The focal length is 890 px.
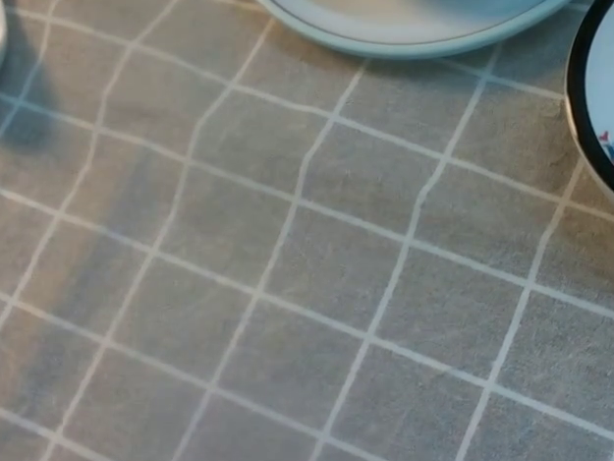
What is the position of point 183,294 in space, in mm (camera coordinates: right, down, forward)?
(-47, 25, 358)

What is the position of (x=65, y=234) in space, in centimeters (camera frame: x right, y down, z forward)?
(-9.7, 0.2, 38.5)

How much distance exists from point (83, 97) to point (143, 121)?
3.3 centimetres

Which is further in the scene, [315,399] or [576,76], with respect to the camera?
[315,399]

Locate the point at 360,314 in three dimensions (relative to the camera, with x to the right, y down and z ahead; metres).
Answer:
(0.020, 0.031, 0.331)

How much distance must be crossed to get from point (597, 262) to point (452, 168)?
0.07 m

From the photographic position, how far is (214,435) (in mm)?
334

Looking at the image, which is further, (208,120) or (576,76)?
(208,120)

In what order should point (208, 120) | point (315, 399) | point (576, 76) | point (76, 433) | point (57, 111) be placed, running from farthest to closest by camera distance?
point (57, 111) → point (208, 120) → point (76, 433) → point (315, 399) → point (576, 76)

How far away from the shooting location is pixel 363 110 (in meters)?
0.36

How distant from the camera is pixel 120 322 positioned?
36.3 centimetres

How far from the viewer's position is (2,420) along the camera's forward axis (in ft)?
1.20

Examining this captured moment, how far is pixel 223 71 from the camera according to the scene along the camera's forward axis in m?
0.39

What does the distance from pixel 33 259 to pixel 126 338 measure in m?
0.06

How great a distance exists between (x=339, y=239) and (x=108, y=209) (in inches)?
3.96

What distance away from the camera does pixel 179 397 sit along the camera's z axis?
0.34 m

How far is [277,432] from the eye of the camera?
0.33m

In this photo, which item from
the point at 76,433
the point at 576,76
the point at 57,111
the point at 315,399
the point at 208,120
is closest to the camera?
the point at 576,76

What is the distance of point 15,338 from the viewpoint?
375 mm

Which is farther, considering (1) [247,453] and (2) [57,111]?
(2) [57,111]

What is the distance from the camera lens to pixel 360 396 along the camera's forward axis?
32.1cm

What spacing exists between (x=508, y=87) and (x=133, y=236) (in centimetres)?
16.2

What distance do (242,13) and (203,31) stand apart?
0.73 inches
